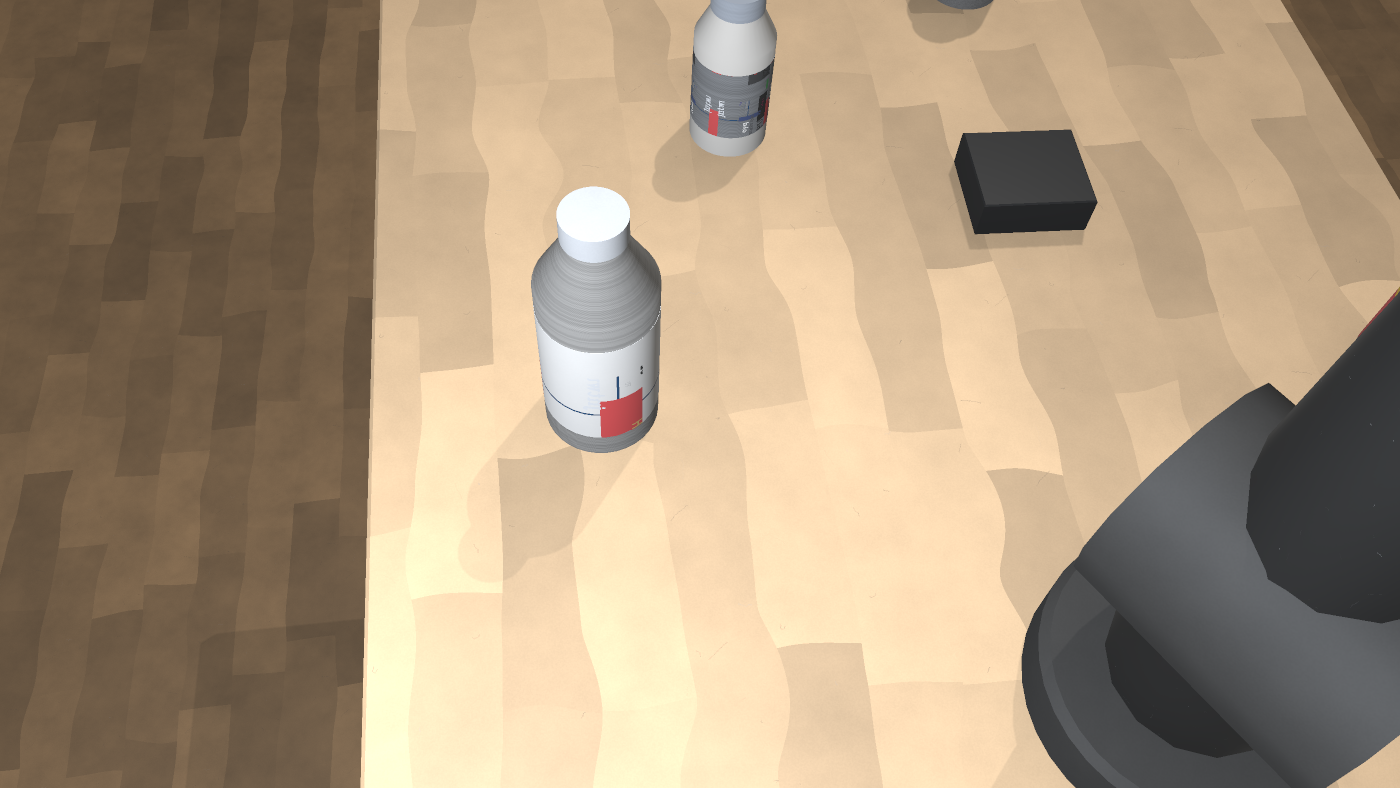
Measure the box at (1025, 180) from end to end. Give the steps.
Actual size ≈ 7.1 cm
Endpoints: (960, 184), (1088, 178)
Size in the image = √((1088 − 960)² + (184 − 178)²) = 128 px
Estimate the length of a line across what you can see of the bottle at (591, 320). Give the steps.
Actual size ≈ 5.4 cm
Endpoints: (535, 320), (660, 320)
Size in the image = 660 − 535 = 125 px
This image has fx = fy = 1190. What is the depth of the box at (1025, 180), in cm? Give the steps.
Depth = focal length × actual size / size in the image = 1190 × 7.1 / 128 = 66.0 cm
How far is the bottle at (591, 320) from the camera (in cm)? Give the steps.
Depth = focal length × actual size / size in the image = 1190 × 5.4 / 125 = 51.4 cm
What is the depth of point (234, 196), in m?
1.62
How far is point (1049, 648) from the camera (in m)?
0.51
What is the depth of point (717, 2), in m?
0.63
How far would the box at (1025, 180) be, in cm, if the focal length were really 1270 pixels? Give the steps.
Depth = focal length × actual size / size in the image = 1270 × 7.1 / 128 = 70.4 cm
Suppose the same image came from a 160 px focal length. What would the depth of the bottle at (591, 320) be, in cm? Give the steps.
Depth = focal length × actual size / size in the image = 160 × 5.4 / 125 = 6.9 cm
